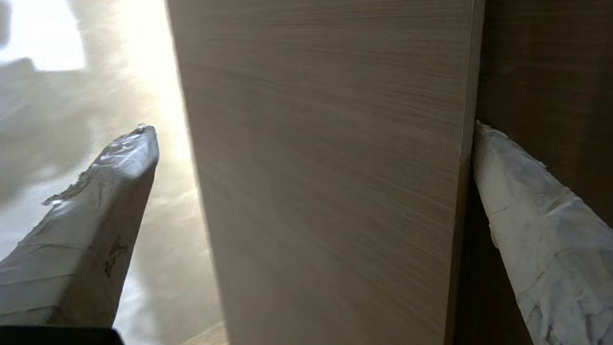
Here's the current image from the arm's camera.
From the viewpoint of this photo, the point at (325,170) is 18.8 centimeters away.
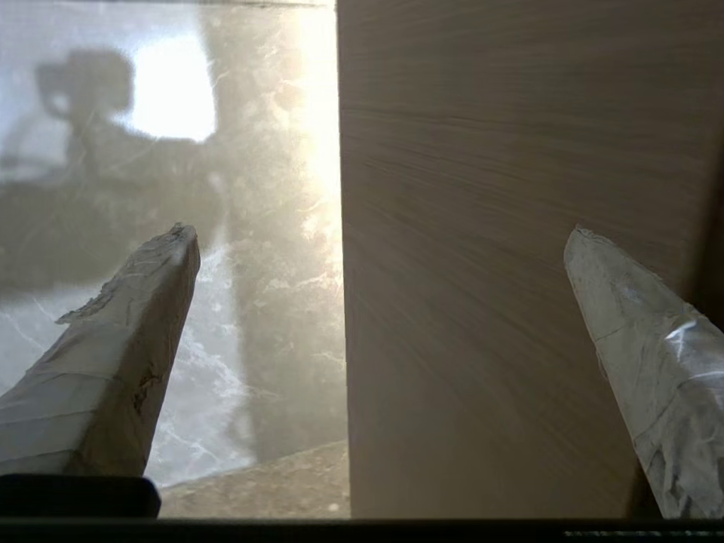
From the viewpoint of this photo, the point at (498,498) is 23.3 centimeters away.
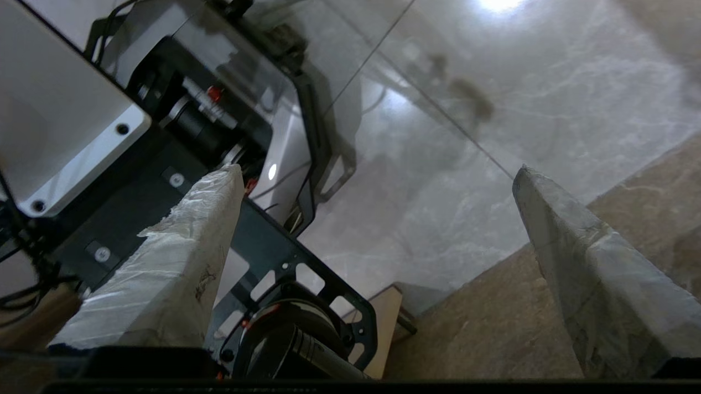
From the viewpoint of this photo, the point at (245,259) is 34.3 centimeters away.
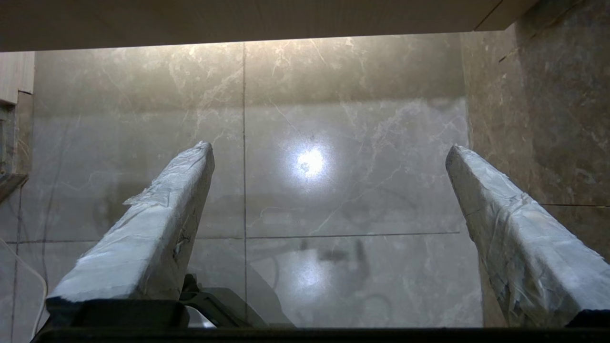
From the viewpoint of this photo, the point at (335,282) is 76.9 centimeters away.
